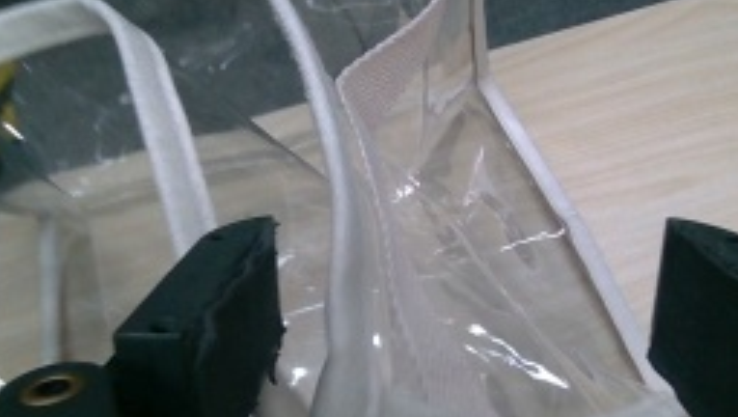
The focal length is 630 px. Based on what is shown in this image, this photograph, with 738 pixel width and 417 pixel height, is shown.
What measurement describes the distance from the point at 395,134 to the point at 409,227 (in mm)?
57

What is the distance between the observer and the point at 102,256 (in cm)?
32.0

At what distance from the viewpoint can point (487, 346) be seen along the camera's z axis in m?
0.27

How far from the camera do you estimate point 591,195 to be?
30.0cm

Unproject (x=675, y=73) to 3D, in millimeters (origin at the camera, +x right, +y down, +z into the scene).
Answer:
(167, -73, 332)

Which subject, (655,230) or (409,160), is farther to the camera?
(409,160)

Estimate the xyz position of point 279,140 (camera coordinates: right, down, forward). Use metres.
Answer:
(-0.048, -0.037, 0.350)

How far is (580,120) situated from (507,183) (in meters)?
0.06

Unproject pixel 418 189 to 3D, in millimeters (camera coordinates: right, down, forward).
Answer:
(25, -9, 315)

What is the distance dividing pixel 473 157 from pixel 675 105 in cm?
11.1

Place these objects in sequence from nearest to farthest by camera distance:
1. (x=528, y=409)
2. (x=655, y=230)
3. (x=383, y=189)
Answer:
(x=528, y=409), (x=655, y=230), (x=383, y=189)

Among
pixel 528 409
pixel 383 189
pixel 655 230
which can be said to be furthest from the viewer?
pixel 383 189

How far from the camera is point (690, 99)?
0.32 metres

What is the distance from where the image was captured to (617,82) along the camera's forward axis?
334 mm

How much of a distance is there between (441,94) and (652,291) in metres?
0.15

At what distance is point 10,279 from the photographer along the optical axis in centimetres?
32.1

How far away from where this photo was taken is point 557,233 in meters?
0.29

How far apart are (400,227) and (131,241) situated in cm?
13.5

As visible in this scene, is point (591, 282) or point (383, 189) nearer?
point (591, 282)

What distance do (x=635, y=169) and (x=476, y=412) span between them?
0.14 meters

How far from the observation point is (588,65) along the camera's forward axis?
0.34 meters

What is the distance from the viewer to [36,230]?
0.33 meters

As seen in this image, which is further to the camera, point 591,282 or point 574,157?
point 574,157
